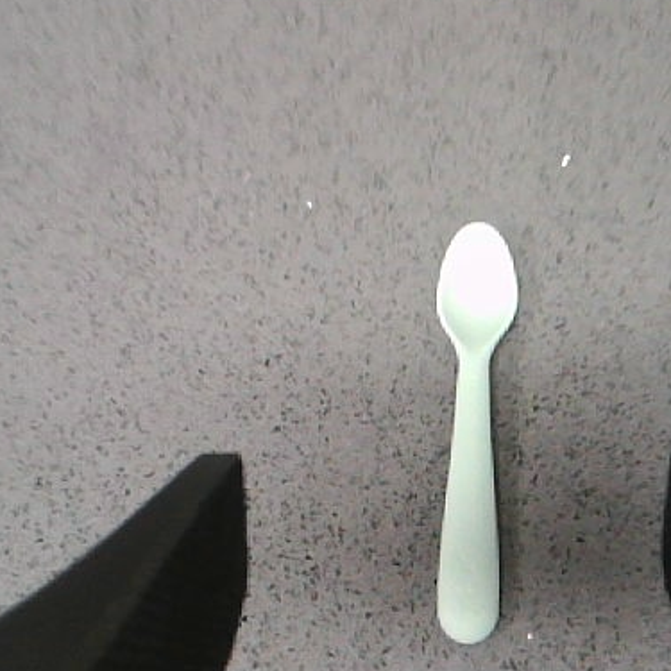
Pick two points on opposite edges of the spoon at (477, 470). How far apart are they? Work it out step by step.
Real size ≈ 16.2 cm
Opposite edges: (477, 222), (477, 641)
Size in pixels = 641 - 222 = 419 px
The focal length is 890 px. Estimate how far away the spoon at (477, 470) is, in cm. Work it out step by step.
Distance = focal length * real size / size in pixels = 890 * 16.2 / 419 = 34.4 cm
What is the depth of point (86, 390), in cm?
38.0
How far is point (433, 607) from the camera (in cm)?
32.9
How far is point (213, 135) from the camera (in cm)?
42.3
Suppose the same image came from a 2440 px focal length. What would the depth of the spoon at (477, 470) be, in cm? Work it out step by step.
Distance = focal length * real size / size in pixels = 2440 * 16.2 / 419 = 94.3 cm
